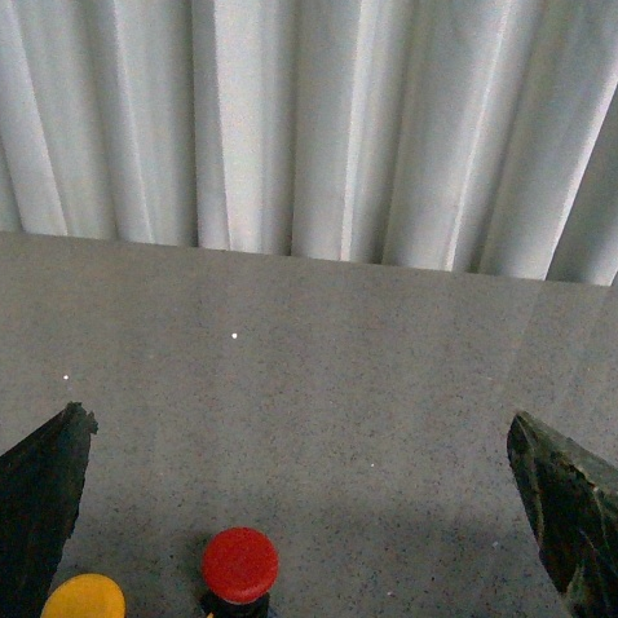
The red mushroom button at 238,566, relative to the gripper: left side or right side?
Answer: left
Work out how far the gripper fingertips are from the yellow button at 83,599. Measure in inches.
Answer: 7.7
Moving forward 6 inches along where it's aimed, does the hand stay short of the red mushroom button at 238,566? True or false?
Answer: False.
For alignment with the red mushroom button at 238,566, how much vertical motion in the tool frame does the gripper need (inches)? Count down as positive.
Answer: 6.4
